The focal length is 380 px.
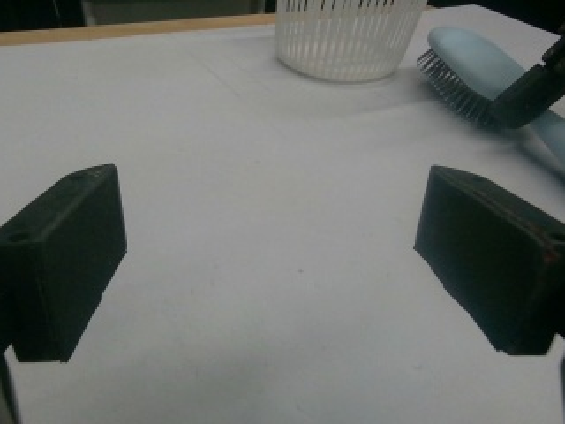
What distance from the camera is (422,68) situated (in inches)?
13.93

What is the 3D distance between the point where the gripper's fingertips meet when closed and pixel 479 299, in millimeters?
56

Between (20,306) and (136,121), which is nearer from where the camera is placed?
(20,306)

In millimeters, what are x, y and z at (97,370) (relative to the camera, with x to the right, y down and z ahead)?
(-66, 57, 132)

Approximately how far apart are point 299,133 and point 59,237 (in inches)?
8.68

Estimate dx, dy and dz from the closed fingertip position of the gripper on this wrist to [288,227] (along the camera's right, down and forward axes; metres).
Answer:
(0.006, 0.012, 0.095)

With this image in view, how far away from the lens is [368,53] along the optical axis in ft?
1.10

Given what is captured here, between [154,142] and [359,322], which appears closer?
[359,322]

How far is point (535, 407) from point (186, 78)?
306 mm

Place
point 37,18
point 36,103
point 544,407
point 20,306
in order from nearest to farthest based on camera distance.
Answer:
point 20,306 → point 544,407 → point 36,103 → point 37,18

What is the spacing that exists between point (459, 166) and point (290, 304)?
0.17m

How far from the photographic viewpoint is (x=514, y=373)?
0.16 m

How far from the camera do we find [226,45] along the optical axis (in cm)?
38.9

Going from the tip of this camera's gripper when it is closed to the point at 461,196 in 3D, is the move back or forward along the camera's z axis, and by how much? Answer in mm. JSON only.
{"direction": "back", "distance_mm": 19}

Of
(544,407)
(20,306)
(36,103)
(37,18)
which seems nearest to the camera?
(20,306)

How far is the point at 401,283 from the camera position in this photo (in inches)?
7.31

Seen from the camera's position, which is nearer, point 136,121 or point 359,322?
point 359,322

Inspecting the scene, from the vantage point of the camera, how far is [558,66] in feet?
0.84

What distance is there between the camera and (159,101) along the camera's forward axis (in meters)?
0.28

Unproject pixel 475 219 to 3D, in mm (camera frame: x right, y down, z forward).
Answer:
(41, 2, 85)

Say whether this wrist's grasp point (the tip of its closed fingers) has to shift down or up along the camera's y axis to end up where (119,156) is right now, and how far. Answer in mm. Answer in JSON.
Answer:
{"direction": "up", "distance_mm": 29}

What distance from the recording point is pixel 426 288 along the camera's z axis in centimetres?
18.6

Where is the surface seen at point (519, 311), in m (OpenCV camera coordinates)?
(0.044, 0.019, 0.075)

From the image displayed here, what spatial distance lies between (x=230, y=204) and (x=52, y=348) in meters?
0.14

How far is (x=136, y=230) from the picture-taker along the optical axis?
184 mm

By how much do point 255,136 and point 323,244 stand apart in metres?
0.10

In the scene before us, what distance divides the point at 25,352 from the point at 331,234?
153 millimetres
